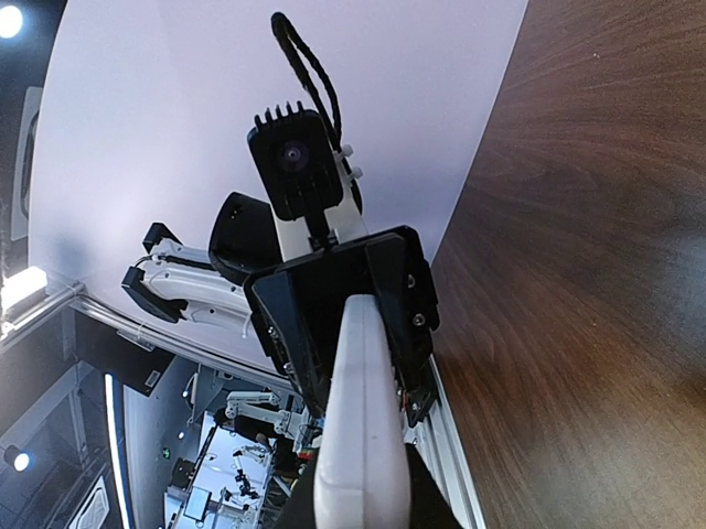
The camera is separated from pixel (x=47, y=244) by 703 mm.
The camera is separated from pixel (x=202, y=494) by 2927 mm.
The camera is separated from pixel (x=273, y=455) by 3348 mm.
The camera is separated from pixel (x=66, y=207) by 676 mm.
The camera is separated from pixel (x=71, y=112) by 612 mm.
